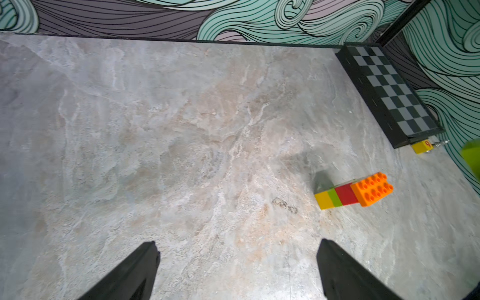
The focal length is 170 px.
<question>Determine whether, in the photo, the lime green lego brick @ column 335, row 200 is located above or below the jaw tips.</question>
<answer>above</answer>
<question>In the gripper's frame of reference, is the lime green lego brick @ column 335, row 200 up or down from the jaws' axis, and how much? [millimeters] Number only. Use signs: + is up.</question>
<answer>-127</answer>
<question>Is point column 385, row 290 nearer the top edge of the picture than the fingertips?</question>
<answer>no</answer>
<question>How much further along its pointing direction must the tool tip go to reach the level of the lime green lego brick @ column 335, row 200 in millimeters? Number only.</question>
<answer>178</answer>
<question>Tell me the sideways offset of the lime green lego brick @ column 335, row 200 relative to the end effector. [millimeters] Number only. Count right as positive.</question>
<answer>183</answer>
